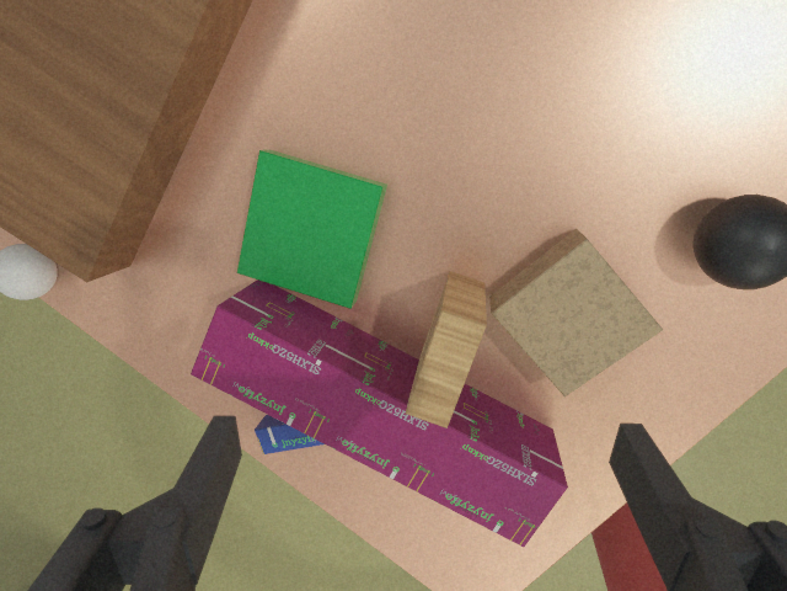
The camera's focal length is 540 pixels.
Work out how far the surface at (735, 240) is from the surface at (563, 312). approximately 10.1 cm
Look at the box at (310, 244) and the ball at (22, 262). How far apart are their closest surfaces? approximately 15.0 cm
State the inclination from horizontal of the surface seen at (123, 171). approximately 0°
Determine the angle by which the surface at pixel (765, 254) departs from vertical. approximately 83°
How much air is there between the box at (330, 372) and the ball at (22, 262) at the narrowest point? approximately 14.4 cm
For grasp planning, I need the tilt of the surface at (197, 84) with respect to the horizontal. approximately 90°
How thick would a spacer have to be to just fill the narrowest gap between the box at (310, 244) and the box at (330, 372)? approximately 0.5 cm
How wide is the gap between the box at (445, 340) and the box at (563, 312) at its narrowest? approximately 0.7 cm
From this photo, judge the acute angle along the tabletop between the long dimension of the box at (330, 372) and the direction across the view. approximately 26°
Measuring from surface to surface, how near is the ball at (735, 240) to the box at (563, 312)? approximately 4.0 cm
